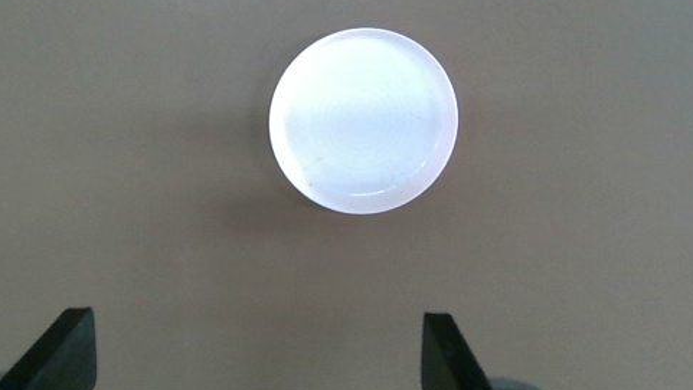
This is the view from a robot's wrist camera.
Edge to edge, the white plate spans 18 centimetres.
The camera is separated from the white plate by 56 centimetres.
